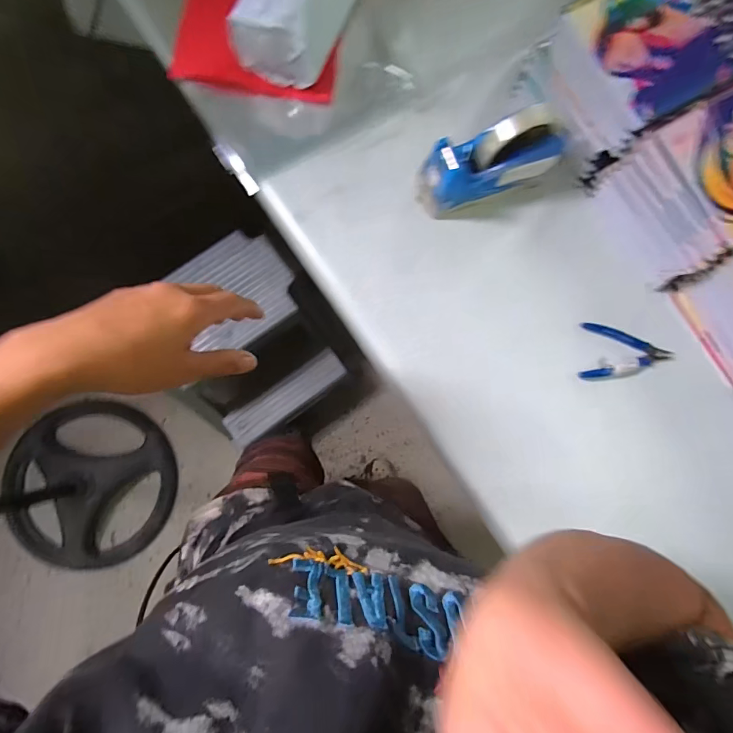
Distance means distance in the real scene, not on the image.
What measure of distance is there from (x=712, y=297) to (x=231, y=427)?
1015 millimetres

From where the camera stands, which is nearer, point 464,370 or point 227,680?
point 227,680

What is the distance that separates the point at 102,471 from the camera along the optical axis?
1.192 meters

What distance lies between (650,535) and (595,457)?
0.402ft

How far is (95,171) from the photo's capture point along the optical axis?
883mm

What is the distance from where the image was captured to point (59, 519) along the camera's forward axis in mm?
1167

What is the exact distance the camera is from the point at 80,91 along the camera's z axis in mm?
795

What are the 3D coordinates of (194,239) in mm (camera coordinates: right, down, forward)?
(-447, -330, 1068)

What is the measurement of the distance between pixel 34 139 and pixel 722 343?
3.905 feet

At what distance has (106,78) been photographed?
0.810 meters

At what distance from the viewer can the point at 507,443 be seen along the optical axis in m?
0.505

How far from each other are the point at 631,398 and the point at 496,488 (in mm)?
207

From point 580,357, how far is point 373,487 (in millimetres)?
333

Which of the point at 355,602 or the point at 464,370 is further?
the point at 464,370

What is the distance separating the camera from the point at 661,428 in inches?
20.57

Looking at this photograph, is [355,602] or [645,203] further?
[645,203]

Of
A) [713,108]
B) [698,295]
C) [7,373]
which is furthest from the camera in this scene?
[698,295]

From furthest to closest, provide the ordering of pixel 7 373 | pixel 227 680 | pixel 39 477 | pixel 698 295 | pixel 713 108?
1. pixel 39 477
2. pixel 698 295
3. pixel 713 108
4. pixel 7 373
5. pixel 227 680

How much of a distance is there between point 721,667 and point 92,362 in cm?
38.5

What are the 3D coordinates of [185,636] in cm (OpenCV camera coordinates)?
(-9.1, 13.5, 20.6)

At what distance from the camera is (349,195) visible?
52.9 centimetres

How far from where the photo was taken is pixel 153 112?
89.0 cm

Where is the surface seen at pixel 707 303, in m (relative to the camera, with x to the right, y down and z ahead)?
(0.413, -0.077, 0.498)
